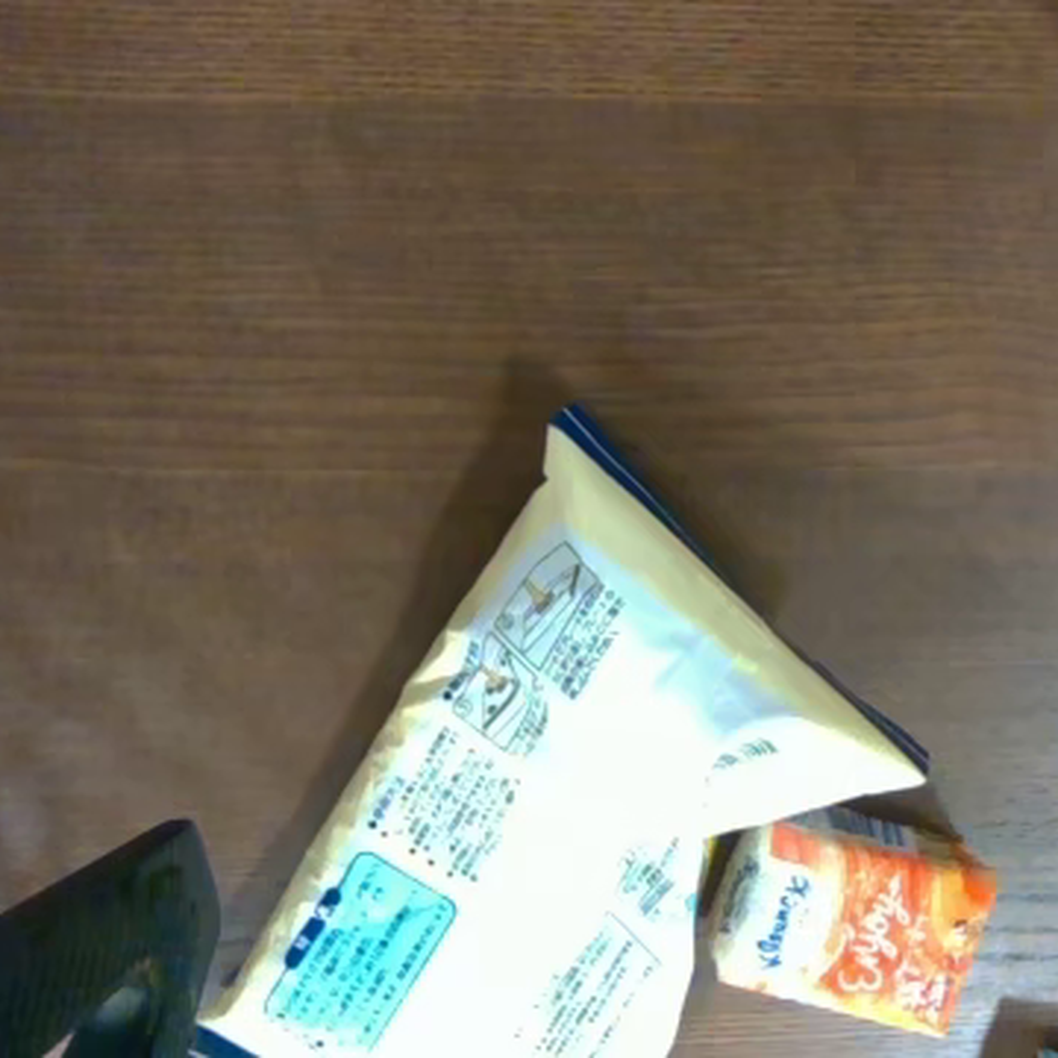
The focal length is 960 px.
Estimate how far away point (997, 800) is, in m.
0.30
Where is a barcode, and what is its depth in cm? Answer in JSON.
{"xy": [891, 839], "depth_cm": 28.5}
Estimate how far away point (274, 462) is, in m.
0.27
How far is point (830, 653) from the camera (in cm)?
29.4
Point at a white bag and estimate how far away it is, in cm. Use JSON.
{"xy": [618, 724], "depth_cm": 23.8}
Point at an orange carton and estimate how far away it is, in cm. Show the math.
Pixel: (853, 909)
Opposite edges: (725, 881), (976, 945)
Size in pixels = sqrt((976 - 725)^2 + (945 - 881)^2) = 259 px
Physical size: about 7.7 cm
Distance from the camera = focal length * physical size / size in pixels = 960 * 7.7 / 259 = 28.5 cm
